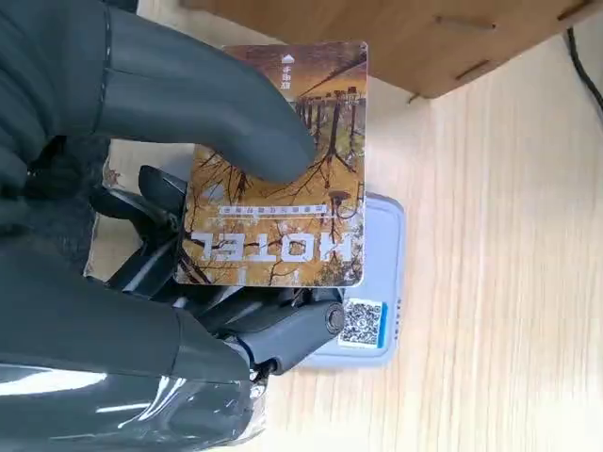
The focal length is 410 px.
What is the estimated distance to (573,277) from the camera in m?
0.302

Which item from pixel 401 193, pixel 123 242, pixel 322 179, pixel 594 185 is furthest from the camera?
pixel 594 185

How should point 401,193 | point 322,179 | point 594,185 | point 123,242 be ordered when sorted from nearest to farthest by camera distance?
point 322,179 → point 123,242 → point 401,193 → point 594,185

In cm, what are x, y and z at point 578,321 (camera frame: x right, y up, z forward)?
(20.9, -7.2, 30.0)

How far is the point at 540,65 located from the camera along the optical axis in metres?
0.303

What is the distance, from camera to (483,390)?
0.260 m

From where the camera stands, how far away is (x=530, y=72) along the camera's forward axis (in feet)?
0.981

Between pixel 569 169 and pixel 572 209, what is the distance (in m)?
0.031

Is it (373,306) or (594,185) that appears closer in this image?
(373,306)

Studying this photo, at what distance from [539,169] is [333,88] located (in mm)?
240

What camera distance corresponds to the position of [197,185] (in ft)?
0.403

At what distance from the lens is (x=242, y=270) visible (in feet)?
0.382

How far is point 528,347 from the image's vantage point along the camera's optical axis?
279mm

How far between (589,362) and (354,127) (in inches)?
11.94

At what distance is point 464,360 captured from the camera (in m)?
0.256

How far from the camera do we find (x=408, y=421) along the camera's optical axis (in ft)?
0.770

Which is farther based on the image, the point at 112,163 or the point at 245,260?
the point at 112,163

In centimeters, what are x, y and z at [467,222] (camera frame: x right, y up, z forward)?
(10.9, 0.2, 26.5)

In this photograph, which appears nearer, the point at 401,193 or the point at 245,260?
the point at 245,260

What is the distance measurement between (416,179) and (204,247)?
0.167 metres

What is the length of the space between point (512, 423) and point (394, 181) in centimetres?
18.3

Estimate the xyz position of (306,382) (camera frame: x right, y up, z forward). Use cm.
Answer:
(0.3, -8.1, 20.8)

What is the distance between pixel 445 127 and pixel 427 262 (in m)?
0.088
